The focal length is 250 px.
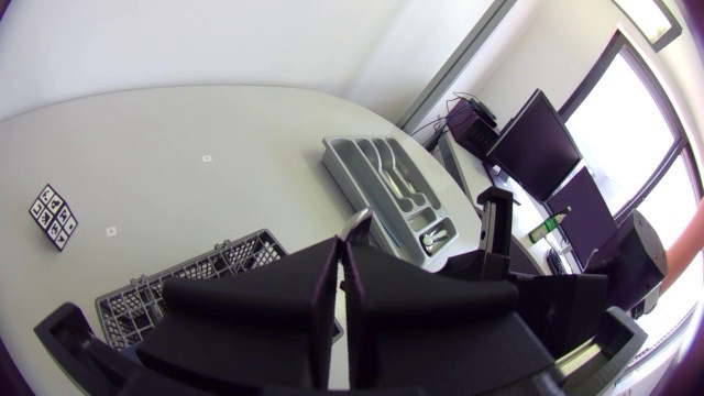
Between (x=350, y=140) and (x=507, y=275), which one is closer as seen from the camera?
(x=507, y=275)

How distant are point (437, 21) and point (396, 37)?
0.241m

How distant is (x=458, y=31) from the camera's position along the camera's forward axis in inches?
39.32

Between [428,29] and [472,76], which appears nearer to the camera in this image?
[428,29]

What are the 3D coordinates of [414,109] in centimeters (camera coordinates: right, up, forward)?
(28.8, 27.8, 93.6)

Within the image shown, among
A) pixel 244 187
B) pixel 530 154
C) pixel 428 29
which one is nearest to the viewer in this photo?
pixel 244 187

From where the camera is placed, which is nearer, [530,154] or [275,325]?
[275,325]

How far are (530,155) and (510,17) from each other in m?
1.012

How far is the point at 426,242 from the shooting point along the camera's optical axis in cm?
54.7

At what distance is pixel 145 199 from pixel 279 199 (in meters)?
0.249

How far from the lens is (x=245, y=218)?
398mm

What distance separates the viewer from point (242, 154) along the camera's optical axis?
1.588ft

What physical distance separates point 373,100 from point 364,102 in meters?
0.053

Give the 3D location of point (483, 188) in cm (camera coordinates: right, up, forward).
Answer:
(67.9, -4.4, 105.9)

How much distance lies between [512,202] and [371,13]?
0.790 m

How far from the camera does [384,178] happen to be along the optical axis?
0.634 meters

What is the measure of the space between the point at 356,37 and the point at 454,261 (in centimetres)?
82.8

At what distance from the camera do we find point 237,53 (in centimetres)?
56.6

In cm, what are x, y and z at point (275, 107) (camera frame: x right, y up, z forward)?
(-18.1, 19.8, 64.9)

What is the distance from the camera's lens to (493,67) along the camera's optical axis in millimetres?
1622

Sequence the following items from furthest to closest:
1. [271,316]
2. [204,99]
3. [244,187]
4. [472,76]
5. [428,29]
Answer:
[472,76] → [428,29] → [204,99] → [244,187] → [271,316]

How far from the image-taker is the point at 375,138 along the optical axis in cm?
67.8

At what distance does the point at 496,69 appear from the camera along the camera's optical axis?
1673mm
